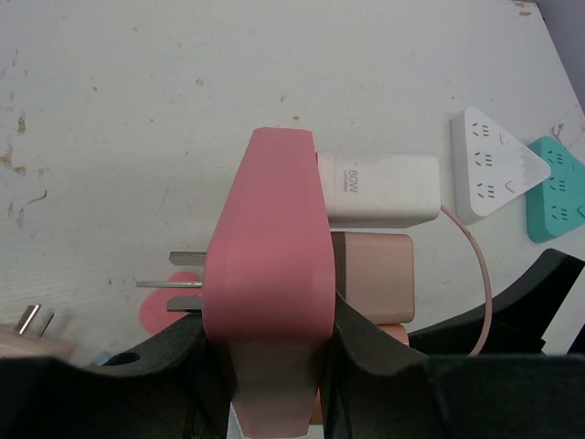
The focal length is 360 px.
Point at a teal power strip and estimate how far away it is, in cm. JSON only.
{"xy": [555, 203], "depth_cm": 46.0}
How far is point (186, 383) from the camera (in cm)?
7.0
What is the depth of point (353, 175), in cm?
15.6
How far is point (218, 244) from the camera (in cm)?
8.8
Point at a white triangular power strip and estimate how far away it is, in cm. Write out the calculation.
Position in the image: (496, 168)
Edge pixels: (457, 118), (509, 200)
Apparent size = sqrt((509 - 457)^2 + (200 - 118)^2) = 97 px
Physical size: about 12.4 cm
Depth = focal length * physical size / apparent size = 360 * 12.4 / 97 = 46.0 cm
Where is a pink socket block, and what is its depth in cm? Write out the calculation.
Position in the image: (269, 279)
Edge pixels: (204, 283), (334, 283)
Apparent size = 334 - 204 = 130 px
Physical size: about 3.1 cm
Depth = focal length * physical size / apparent size = 360 * 3.1 / 130 = 8.6 cm
